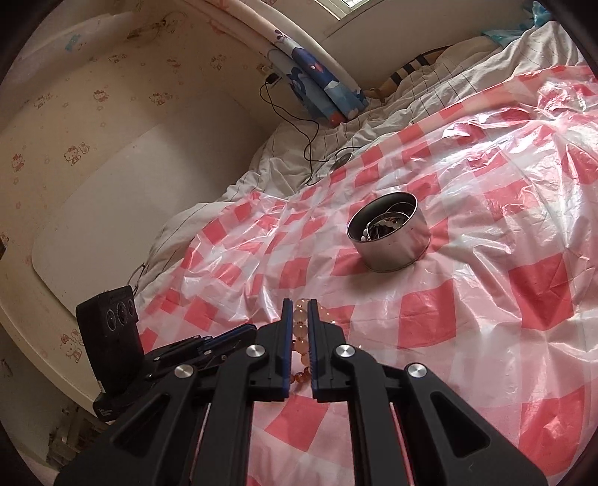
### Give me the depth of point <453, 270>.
roughly 6.9 in

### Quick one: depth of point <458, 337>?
roughly 5.2 in

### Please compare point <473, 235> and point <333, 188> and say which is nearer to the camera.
point <473, 235>

